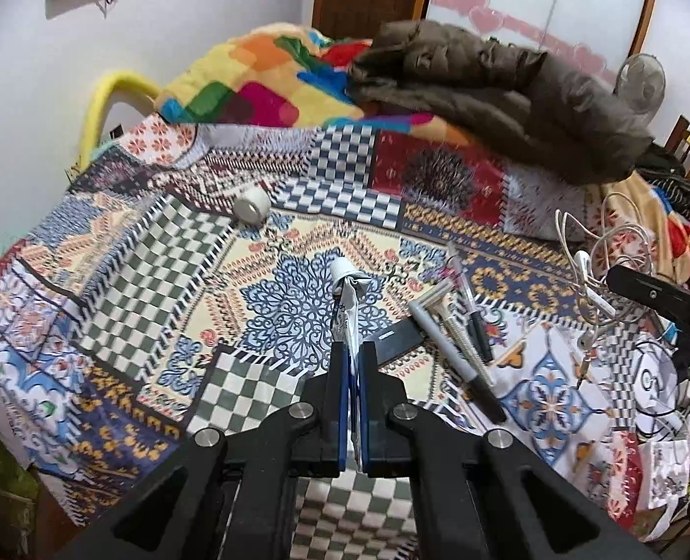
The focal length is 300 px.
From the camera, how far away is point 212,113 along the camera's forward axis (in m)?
0.470

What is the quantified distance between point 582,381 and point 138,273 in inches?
18.30

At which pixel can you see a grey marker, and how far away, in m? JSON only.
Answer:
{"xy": [453, 352], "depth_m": 0.232}

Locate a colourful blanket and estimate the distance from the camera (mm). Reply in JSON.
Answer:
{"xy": [256, 81], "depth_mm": 472}

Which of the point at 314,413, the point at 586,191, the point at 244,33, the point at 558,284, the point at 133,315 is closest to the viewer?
the point at 314,413

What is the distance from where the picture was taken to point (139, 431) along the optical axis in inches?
6.96

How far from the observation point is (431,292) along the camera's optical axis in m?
0.256

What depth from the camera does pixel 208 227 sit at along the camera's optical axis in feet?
1.016

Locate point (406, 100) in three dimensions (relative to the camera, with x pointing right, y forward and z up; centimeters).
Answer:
(9.6, 41.5, 28.5)

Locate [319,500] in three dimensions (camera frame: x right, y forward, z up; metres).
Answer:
(-0.019, 0.169, -0.152)

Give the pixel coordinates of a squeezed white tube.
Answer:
[347,298]

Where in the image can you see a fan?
[640, 83]

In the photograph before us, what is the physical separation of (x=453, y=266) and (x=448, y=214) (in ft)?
0.307

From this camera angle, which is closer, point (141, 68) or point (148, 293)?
point (148, 293)

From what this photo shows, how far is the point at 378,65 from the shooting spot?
18.76 inches

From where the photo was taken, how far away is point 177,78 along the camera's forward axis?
49.1 cm

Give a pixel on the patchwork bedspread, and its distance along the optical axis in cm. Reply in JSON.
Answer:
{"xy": [167, 263], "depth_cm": 27.3}

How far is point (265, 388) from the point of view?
212 mm

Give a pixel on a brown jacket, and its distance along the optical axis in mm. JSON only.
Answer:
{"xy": [498, 91], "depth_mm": 338}

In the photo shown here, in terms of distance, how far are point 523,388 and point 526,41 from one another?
2113mm

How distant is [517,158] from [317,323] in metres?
0.372

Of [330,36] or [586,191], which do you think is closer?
[586,191]

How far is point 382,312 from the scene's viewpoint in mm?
262
